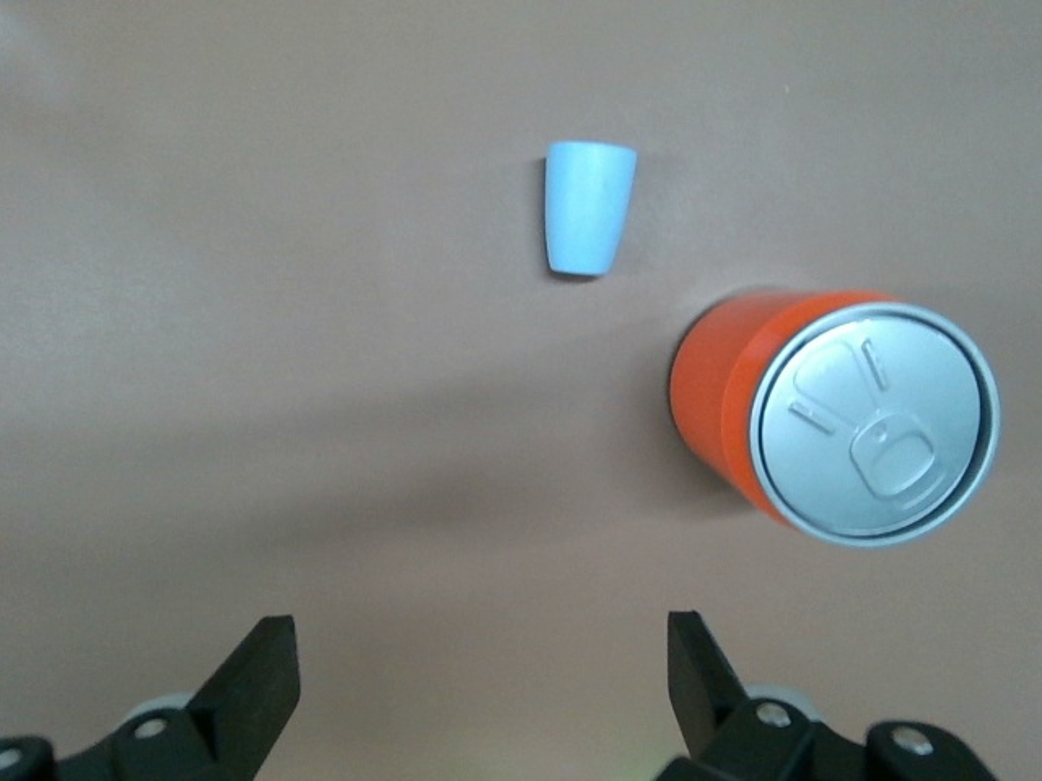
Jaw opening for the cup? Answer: ~76 mm
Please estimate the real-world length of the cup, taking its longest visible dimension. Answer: ~116 mm
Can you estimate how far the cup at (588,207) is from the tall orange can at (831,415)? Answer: ~265 mm
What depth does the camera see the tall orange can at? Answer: ~411 mm
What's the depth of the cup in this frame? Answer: ~545 mm
